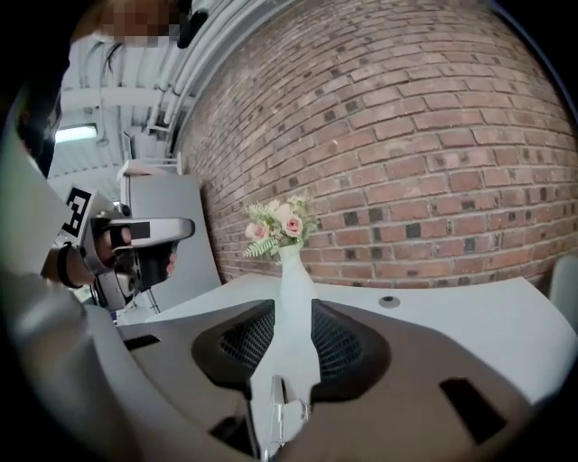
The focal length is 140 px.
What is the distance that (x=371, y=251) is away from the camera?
0.398 metres

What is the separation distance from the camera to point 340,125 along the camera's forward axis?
0.371 metres

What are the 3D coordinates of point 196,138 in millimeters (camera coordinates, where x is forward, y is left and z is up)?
(1044, 938, 926)

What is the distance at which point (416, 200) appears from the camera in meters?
0.296

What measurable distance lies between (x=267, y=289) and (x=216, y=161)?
91.7cm

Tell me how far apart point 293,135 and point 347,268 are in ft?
1.786

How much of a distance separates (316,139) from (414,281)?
0.572 m

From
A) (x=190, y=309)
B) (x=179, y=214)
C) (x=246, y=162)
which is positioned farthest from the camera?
(x=179, y=214)

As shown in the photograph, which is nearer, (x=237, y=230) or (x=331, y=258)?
(x=331, y=258)

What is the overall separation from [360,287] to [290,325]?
0.876 ft

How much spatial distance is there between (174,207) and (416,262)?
1.298 meters

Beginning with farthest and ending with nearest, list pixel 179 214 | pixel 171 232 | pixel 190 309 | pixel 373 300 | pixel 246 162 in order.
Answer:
pixel 179 214, pixel 246 162, pixel 190 309, pixel 373 300, pixel 171 232

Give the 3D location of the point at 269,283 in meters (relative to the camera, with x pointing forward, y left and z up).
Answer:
(0.622, 0.101, -0.248)

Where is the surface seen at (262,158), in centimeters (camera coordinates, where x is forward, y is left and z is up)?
(59.0, 13.4, 34.3)

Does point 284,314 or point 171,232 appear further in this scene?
point 284,314

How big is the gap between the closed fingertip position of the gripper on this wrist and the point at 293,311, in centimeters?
29.0

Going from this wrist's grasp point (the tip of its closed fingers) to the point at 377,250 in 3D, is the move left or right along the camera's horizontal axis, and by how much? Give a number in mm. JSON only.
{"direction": "right", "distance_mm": 277}

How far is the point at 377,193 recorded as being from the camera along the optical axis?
359 millimetres

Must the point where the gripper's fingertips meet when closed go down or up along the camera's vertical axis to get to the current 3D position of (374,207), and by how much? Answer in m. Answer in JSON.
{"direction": "up", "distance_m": 0.124}

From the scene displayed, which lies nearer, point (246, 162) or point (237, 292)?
point (237, 292)

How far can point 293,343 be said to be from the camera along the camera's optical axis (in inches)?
10.35

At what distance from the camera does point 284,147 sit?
1.667 ft

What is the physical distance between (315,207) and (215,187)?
0.801m

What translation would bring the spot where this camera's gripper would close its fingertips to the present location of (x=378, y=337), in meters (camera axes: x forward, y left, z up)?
(-0.061, -0.046, 0.006)

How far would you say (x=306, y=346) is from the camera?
24.7 centimetres

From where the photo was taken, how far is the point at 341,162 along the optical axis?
0.399m

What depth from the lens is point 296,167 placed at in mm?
497
